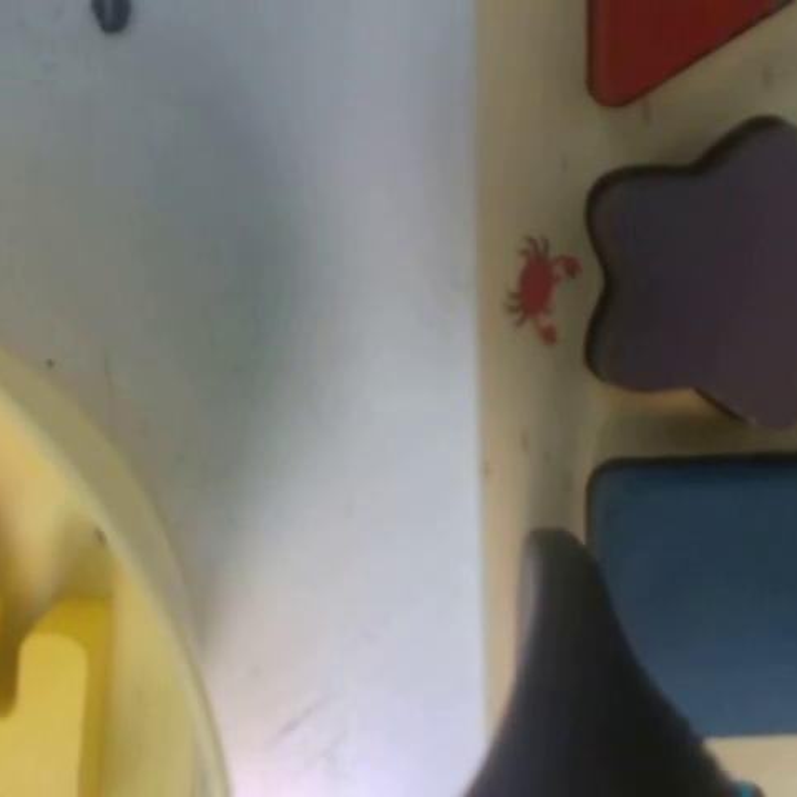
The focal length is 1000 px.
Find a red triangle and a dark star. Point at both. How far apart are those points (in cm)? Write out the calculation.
Red triangle: at (661, 40), depth ~ 11.7 cm
Dark star: at (728, 274), depth ~ 11.9 cm
Difference across the image ~ 2.8 cm
Depth difference = 11.9 - 11.7 = 0.2 cm
Total distance = sqrt(difference across the image**2 + depth difference**2) = sqrt(2.8**2 + 0.2**2) = 2.8 cm
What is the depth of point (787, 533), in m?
0.124
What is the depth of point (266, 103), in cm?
12.4
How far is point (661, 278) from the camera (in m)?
0.119
